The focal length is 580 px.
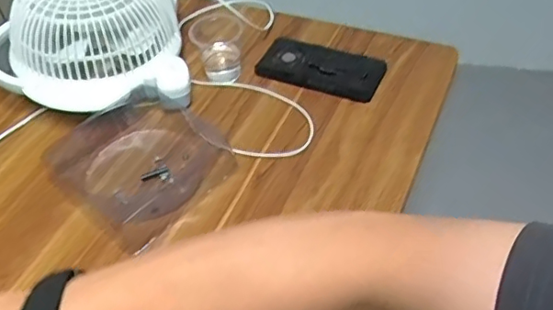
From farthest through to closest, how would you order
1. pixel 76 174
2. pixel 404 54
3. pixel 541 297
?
pixel 404 54
pixel 76 174
pixel 541 297

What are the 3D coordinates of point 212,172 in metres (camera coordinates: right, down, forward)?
(-0.075, 0.021, 0.678)

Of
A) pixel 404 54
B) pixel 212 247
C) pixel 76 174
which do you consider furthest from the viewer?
pixel 404 54

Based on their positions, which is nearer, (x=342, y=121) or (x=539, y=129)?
(x=539, y=129)

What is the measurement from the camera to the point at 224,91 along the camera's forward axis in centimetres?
80.0

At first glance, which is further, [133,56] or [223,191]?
[133,56]

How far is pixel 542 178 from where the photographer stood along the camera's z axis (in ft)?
2.377

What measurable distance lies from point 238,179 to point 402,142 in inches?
8.27

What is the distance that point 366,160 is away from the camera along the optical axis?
0.699 metres

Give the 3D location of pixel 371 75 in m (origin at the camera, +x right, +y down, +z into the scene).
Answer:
(0.129, -0.108, 0.781)

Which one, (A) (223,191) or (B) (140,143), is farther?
(B) (140,143)

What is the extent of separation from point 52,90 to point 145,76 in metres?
0.116

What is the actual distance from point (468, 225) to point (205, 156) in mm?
442

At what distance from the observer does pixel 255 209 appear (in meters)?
0.655

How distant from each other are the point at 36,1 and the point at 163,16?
161 millimetres

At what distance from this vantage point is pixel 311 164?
0.704 meters

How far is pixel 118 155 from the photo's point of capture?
2.387ft

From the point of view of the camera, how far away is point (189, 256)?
32.1 cm

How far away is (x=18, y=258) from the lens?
64.1 cm

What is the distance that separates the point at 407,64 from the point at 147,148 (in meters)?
0.373

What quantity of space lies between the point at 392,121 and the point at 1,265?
1.632 ft

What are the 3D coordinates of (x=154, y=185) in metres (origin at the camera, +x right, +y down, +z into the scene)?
(-0.143, 0.036, 0.679)

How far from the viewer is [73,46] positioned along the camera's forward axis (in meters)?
0.715
